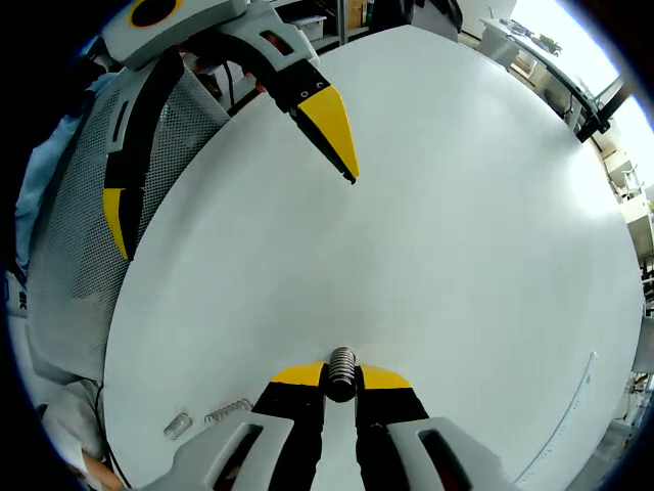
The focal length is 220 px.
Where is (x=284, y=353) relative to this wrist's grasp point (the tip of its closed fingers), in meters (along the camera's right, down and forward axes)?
(-0.041, 0.004, 0.015)

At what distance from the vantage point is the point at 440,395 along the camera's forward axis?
0.425ft

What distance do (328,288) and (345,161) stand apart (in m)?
0.085

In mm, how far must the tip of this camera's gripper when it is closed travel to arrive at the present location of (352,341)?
18

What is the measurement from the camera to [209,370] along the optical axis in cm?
13.9

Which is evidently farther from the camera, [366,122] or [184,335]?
[366,122]

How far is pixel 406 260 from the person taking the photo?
0.490 feet

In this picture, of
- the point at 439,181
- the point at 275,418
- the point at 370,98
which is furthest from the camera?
the point at 370,98

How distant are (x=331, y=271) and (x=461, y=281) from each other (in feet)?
0.323

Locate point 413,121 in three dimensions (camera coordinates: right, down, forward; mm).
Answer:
(76, -138, 173)

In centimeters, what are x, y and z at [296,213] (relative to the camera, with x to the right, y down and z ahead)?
(-3.0, -3.5, 15.8)

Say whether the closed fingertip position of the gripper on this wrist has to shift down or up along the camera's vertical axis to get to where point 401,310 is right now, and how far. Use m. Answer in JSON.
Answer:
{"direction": "up", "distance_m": 0.027}

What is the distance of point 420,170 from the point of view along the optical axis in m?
0.162

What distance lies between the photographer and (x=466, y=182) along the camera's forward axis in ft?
0.523

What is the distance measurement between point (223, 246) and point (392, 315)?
139 mm

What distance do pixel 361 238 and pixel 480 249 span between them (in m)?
0.100

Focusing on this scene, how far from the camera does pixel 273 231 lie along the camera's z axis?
0.157m

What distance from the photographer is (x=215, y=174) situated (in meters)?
0.169

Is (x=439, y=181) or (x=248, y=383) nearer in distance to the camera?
(x=248, y=383)

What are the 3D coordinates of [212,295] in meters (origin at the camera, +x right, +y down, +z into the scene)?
(-0.098, 0.027, 0.150)

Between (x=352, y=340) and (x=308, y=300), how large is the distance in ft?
0.134

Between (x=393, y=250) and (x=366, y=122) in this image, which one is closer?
(x=393, y=250)

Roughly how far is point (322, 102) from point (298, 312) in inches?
5.06

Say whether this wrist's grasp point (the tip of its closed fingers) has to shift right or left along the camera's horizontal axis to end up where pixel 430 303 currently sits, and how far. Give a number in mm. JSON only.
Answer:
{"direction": "right", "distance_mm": 63}

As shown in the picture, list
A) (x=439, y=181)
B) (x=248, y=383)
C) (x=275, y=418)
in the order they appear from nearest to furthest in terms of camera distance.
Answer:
(x=275, y=418) → (x=248, y=383) → (x=439, y=181)

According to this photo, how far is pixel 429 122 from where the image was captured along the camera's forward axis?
173mm

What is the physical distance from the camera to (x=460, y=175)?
0.161 metres
